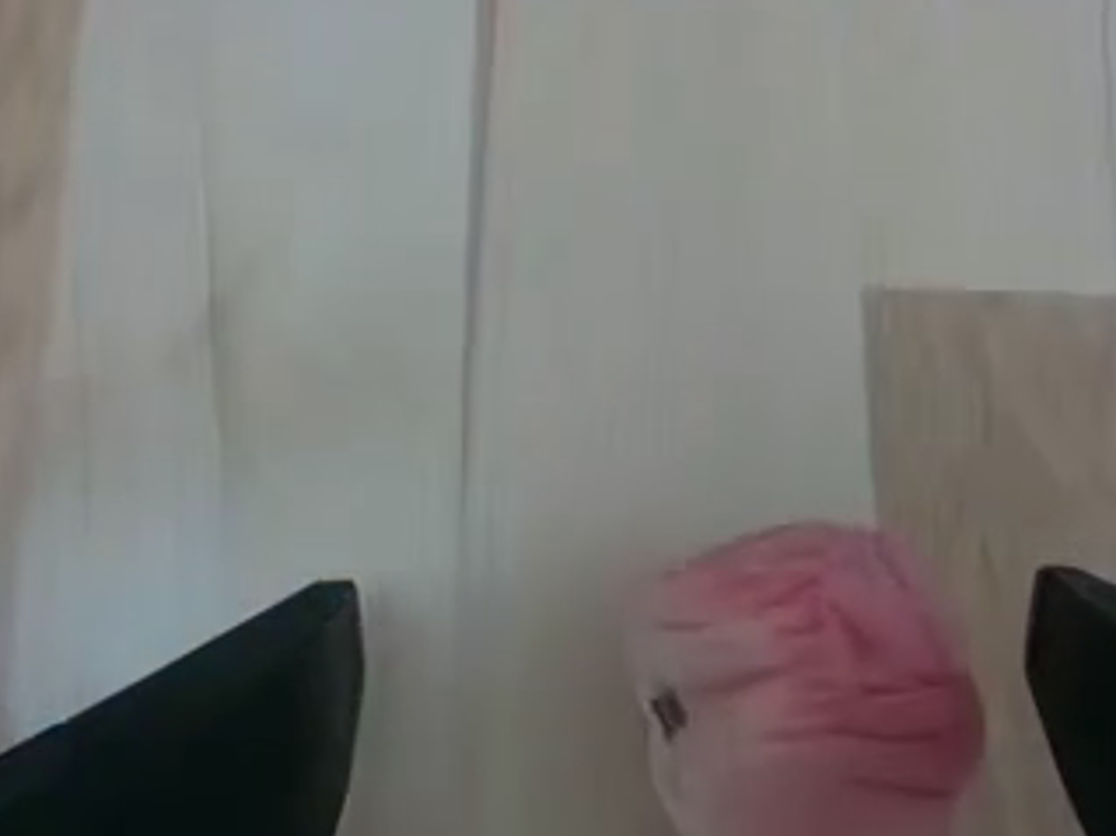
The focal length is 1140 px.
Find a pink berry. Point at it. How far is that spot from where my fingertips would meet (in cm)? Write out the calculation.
Where the fingertips would meet: at (690, 625), depth ≈ 11.0 cm
Pink berry: at (806, 701), depth ≈ 9.4 cm
Ahead = object depth − fingertip depth = 9.4 − 11.0 = -1.6 cm
Right of the fingertips ≈ 0.8 cm
Down from the fingertips ≈ 0.4 cm
Straight-line distance = √(ahead² + right² + down²) = √((-1.6)² + 0.8² + 0.4²) = 1.8 cm
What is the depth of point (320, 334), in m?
0.119
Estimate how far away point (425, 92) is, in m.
0.126
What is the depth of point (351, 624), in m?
0.103
